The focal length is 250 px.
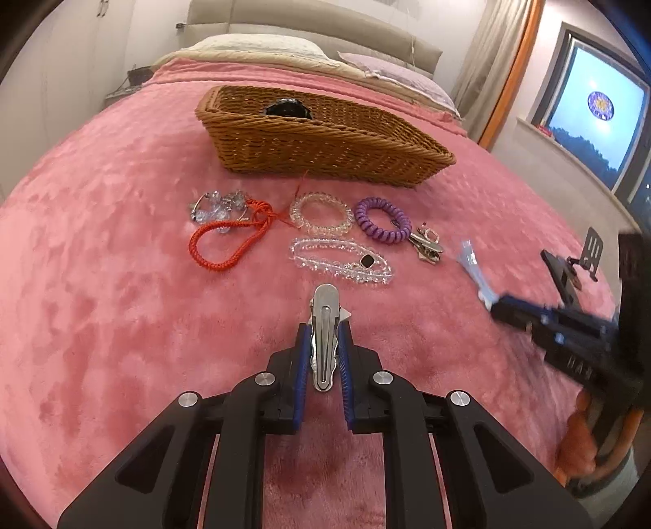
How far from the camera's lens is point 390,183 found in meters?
0.271

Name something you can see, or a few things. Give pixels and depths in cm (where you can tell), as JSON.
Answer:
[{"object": "red cord bracelet", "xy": [228, 240]}, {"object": "window", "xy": [598, 118]}, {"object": "clear bead necklace", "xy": [340, 261]}, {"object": "wicker basket", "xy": [326, 151], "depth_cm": 20.8}, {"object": "silver hair clip", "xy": [324, 326], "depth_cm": 12.3}, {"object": "pink bedspread", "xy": [102, 285]}]

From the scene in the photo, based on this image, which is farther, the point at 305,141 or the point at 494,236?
the point at 494,236

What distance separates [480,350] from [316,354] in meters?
0.119

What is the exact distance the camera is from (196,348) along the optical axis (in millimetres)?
103

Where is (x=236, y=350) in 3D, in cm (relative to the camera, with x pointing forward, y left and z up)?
(10.8, 4.2, -3.8)

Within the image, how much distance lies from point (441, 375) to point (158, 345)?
0.152 m

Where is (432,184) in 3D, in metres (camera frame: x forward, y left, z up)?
(0.322, -0.153, 0.122)

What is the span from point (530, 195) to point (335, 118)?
83.3 centimetres

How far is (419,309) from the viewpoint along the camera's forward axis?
15.6cm

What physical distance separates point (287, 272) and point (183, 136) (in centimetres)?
25.4

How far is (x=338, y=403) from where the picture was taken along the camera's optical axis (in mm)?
104

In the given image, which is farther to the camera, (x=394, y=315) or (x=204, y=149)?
(x=204, y=149)

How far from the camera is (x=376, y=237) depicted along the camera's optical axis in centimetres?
19.2

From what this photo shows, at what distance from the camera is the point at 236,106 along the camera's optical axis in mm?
273

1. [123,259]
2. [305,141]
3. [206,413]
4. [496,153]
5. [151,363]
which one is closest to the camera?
[206,413]

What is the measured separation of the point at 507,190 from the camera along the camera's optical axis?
20.62 inches

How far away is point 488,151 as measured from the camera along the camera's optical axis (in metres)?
1.633
